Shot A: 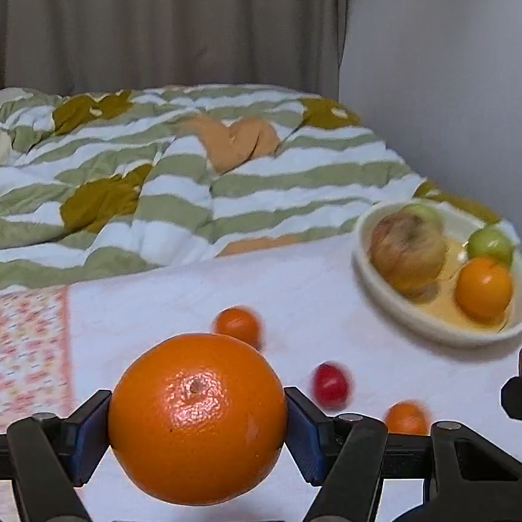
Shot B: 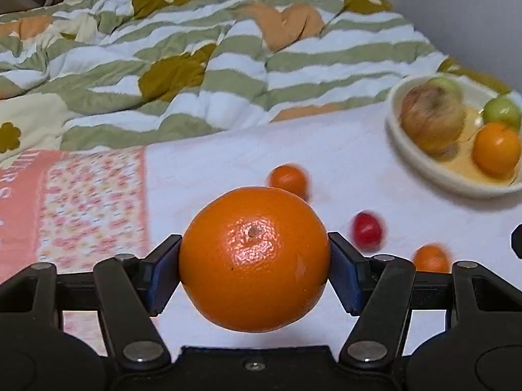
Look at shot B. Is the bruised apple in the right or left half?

Right

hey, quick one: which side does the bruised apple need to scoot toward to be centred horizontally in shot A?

Left

